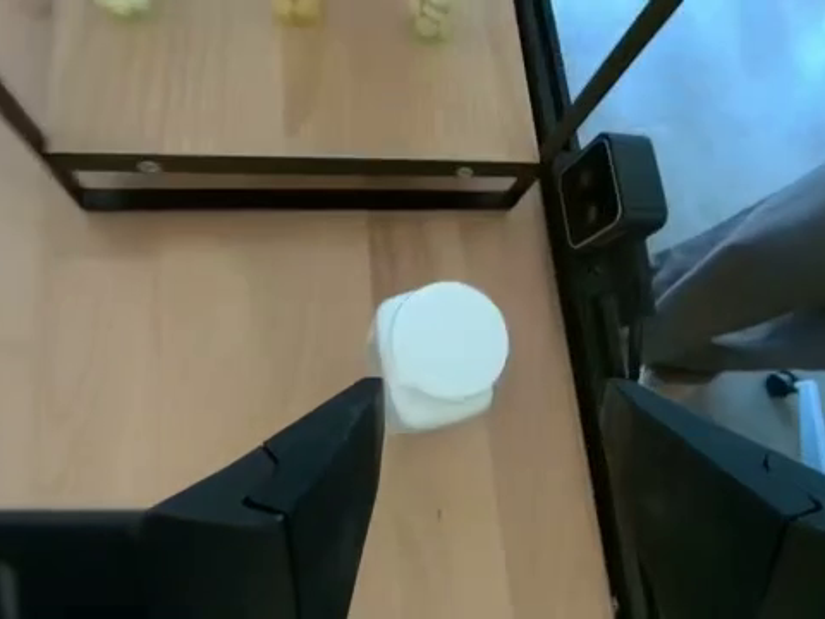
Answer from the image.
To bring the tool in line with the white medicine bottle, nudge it left.
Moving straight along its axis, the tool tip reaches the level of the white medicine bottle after 0.07 meters.
